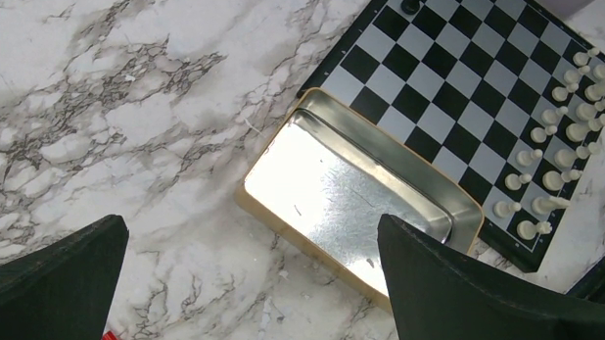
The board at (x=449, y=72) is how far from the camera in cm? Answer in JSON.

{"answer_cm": 43.6}

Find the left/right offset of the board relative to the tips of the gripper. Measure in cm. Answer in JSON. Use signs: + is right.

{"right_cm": 19.4}

